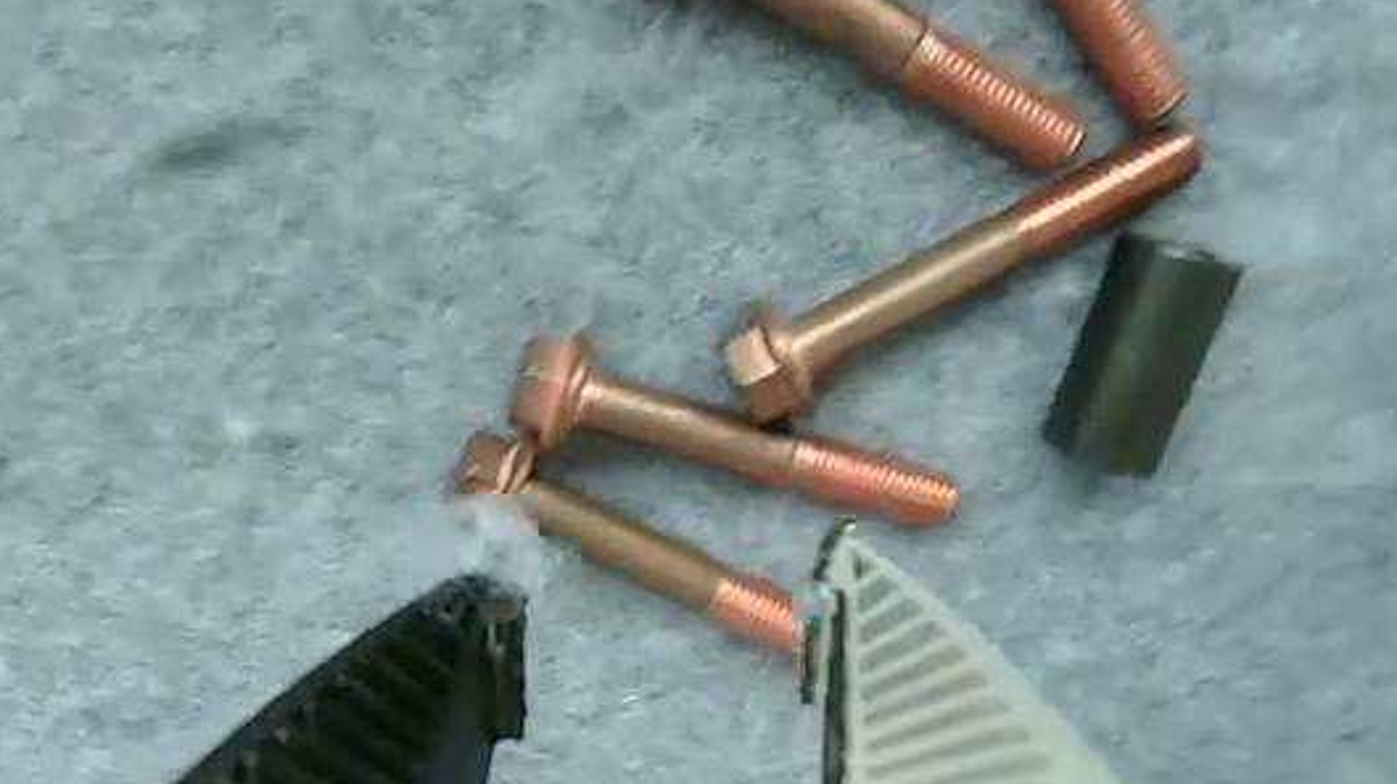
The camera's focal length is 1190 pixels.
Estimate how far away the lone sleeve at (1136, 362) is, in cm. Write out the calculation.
Actual size ~ 3.5 cm
Edges: (1095, 467), (1183, 246)
Size in the image = sqrt((1183 - 1095)**2 + (467 - 246)**2) = 238 px
Distance from the camera = focal length * actual size / size in the image = 1190 * 3.5 / 238 = 17.5 cm
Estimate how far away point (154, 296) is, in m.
0.194
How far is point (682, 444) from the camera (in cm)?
19.0
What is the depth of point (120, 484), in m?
0.205
